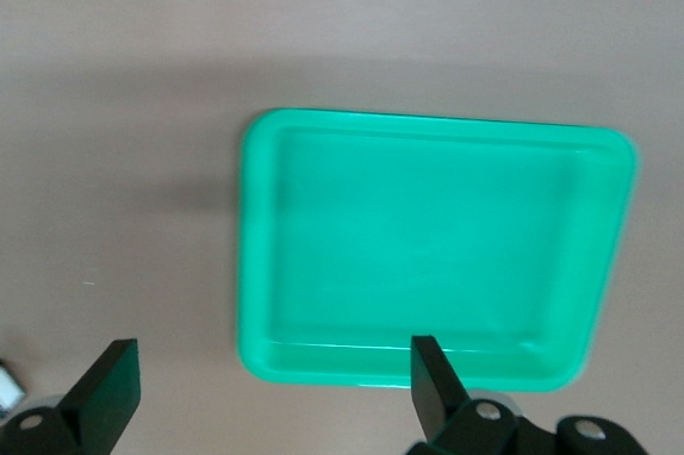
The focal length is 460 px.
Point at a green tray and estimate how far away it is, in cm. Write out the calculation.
Location: (467, 234)
Endpoints: (239, 243), (612, 262)
Apparent size = sqrt((612 - 239)**2 + (262 - 243)**2) = 373 px
True size ~ 33.6 cm
Distance = focal length * true size / apparent size = 460 * 33.6 / 373 = 41.4 cm
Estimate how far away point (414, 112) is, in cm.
39.5
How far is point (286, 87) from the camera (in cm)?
38.8
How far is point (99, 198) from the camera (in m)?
0.414
